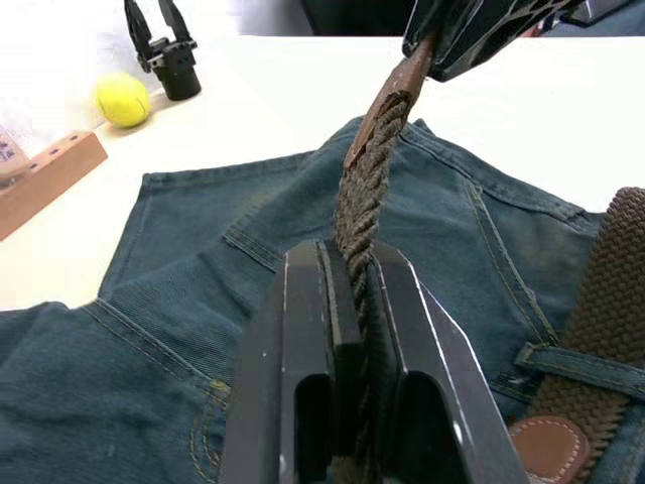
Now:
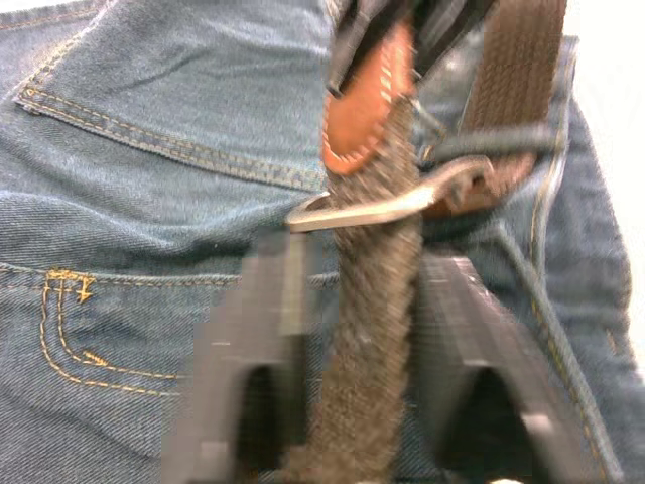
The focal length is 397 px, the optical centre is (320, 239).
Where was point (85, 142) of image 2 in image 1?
[257, 273]
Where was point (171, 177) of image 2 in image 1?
hidden
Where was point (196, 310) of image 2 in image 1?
hidden
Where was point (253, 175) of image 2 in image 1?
hidden
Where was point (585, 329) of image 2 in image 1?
out of view
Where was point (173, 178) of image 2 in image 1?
hidden
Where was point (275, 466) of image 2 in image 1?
on the gripper
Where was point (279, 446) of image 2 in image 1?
on the gripper
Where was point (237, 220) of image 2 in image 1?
hidden
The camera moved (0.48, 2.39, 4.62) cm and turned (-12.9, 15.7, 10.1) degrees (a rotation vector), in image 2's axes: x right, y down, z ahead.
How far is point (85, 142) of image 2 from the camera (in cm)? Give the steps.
In image 1: (257, 273)
Lens distortion: small
With the camera's turn undone = (257, 273) rotated by (12.9, -15.7, -10.1) degrees = (137, 204)
Disparity in y = 204 - 142 = 62 px
Pixels from centre = 204 - 239 = -35 px
Depth = (focal length × move down - pixels from centre × move ahead) / disparity = (397 × 2.39 - (-35) × 4.62) / 62 = (948.83 - (-161.7)) / 62 = 1110.53 / 62 = 17.9 cm
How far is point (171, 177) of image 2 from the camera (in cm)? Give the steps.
In image 1: hidden, so can't triangulate
Depth ≈ 16.8 cm
